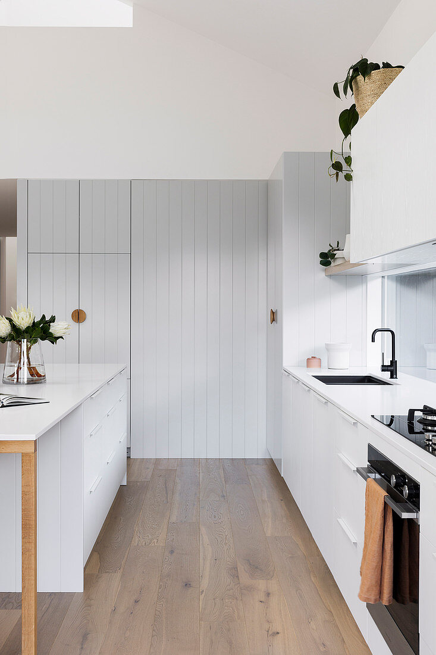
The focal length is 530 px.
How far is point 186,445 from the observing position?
4.45 metres

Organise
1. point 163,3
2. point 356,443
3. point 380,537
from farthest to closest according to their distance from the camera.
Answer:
point 163,3 > point 356,443 > point 380,537

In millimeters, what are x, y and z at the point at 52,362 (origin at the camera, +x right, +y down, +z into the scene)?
(-1374, 294, 4402)

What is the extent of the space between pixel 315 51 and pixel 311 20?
0.33m

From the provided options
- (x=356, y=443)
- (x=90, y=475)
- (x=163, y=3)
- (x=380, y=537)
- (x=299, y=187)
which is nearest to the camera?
(x=380, y=537)

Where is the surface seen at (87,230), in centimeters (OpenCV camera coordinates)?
(-108, -80, 439)

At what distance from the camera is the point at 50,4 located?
14.4 feet

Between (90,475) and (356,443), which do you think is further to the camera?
(90,475)

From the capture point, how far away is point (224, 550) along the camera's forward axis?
8.87 feet

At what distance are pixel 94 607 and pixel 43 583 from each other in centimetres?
27

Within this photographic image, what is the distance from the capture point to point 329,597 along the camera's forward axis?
2.24 metres

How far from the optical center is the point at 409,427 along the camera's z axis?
5.46 ft

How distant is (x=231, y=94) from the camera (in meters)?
4.44

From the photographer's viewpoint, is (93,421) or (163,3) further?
(163,3)

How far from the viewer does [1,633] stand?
196 centimetres

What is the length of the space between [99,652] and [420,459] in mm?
1332

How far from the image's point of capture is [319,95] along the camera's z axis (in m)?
4.43

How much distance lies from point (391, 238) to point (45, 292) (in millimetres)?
3126

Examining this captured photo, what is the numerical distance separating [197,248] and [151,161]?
32.2 inches

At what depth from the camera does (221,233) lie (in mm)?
4426

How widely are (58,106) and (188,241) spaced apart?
156 centimetres

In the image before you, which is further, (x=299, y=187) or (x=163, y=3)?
(x=163, y=3)

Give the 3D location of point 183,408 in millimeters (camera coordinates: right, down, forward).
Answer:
(-289, 680, 4438)
